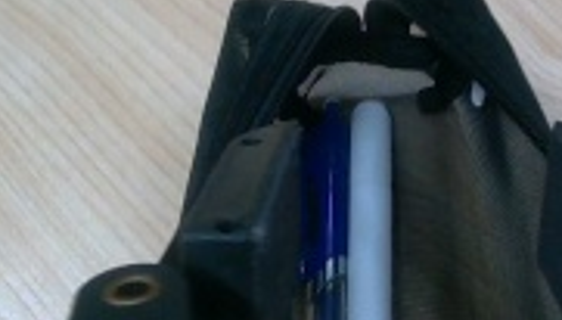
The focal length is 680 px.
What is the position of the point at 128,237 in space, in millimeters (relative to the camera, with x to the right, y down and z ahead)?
(-47, 24, 218)

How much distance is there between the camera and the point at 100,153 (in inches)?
9.13

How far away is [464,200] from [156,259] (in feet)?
0.315

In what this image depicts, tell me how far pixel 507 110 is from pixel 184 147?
0.409ft

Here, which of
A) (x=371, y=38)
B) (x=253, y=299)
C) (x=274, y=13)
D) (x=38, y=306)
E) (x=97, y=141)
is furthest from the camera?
(x=97, y=141)

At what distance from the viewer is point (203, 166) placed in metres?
0.142

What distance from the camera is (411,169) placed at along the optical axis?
0.210m

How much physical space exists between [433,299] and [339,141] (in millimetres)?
55

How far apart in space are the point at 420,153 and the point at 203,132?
3.25 inches

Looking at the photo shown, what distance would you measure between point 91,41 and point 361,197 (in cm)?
12.0

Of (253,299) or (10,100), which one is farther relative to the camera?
(10,100)

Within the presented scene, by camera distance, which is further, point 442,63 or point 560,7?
point 560,7

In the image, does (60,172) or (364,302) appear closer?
(364,302)

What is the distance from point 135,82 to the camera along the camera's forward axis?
241 millimetres

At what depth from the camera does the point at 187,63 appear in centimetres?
24.1

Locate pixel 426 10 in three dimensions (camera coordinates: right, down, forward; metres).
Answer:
(0.034, -0.035, 0.154)

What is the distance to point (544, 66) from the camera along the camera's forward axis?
21.7 centimetres

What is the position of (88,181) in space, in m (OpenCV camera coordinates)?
(-0.062, 0.007, 0.228)

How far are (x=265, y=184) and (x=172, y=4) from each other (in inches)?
7.15

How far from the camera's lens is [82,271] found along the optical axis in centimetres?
21.6

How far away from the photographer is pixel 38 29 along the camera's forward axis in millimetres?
259

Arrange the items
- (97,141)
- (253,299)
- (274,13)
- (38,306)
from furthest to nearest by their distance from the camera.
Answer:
(97,141) > (38,306) > (274,13) > (253,299)

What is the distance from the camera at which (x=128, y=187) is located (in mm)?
225
